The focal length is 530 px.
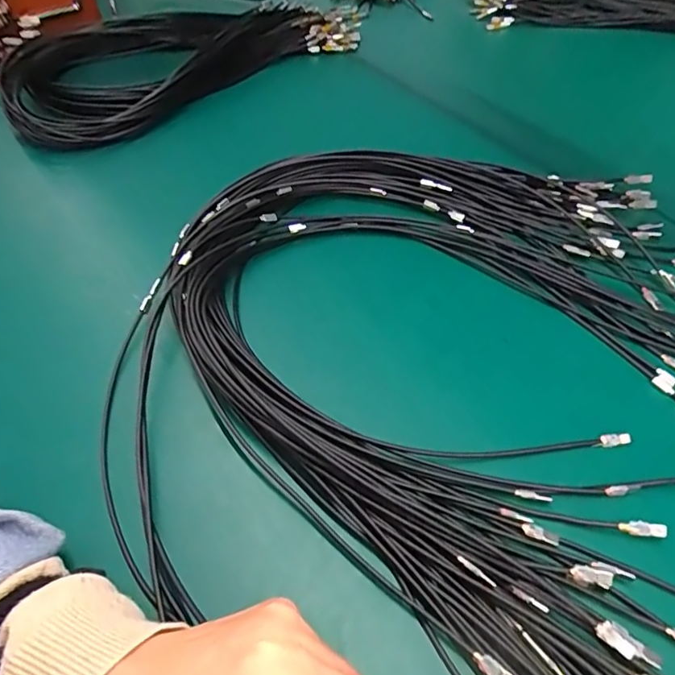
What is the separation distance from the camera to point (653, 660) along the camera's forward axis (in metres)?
0.29

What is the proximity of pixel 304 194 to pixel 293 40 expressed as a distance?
33.8 centimetres

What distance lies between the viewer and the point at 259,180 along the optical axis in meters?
0.54

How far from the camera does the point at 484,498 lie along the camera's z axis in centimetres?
35.3

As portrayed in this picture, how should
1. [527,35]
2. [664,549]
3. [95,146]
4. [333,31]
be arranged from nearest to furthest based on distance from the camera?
[664,549] < [95,146] < [333,31] < [527,35]

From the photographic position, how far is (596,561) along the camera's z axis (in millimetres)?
327

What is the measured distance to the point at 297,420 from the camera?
0.37m

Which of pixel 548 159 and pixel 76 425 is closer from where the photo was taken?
pixel 76 425

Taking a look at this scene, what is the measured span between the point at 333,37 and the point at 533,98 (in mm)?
355

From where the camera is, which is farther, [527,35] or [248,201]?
[527,35]

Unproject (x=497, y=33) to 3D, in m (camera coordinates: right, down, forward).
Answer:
(0.258, -0.491, 0.845)

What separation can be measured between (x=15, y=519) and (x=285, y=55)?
0.69 m

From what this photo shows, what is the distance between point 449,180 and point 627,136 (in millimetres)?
499

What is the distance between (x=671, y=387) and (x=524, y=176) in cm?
26.8

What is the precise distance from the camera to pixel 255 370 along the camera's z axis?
0.40m

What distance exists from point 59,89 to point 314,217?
412 mm

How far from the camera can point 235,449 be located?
390mm

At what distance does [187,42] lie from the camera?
75.9 cm

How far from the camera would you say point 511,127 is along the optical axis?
2.961 ft

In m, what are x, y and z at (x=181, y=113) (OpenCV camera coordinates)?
(-0.198, -0.283, 0.663)

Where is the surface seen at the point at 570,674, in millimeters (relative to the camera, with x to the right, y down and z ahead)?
(129, 186, 293)

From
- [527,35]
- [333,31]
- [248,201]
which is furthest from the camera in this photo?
[527,35]

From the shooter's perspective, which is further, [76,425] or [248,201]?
[76,425]
